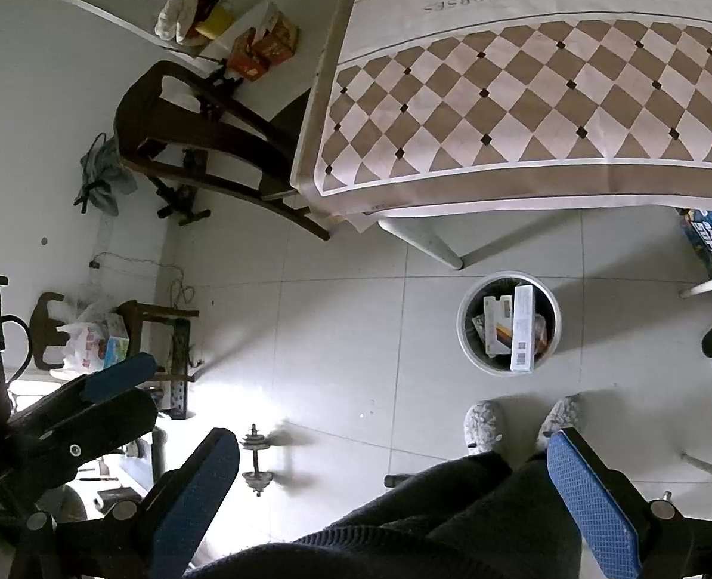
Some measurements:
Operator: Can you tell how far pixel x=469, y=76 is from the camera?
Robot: 44.9 centimetres
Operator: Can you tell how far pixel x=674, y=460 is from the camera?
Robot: 68.2 centimetres
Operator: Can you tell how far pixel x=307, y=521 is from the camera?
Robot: 132.1 centimetres
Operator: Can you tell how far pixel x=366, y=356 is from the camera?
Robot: 131.8 centimetres
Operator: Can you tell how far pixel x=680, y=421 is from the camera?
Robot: 70.1 centimetres
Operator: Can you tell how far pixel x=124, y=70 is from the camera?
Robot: 178.9 centimetres
